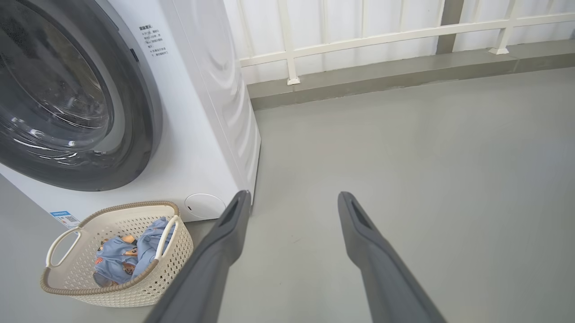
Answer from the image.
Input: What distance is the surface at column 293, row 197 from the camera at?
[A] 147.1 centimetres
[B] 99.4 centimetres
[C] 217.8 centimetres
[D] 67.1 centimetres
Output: [D]
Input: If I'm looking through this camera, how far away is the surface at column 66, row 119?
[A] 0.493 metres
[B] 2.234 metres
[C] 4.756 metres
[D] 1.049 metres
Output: [A]
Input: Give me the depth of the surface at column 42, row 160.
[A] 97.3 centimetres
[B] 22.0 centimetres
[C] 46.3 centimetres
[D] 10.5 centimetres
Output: [C]
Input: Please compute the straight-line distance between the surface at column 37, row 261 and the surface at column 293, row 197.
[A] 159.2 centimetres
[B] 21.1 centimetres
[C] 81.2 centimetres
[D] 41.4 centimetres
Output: [C]
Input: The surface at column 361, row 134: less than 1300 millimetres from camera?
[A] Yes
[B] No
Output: [A]
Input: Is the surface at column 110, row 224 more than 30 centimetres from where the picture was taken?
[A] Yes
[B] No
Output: [A]
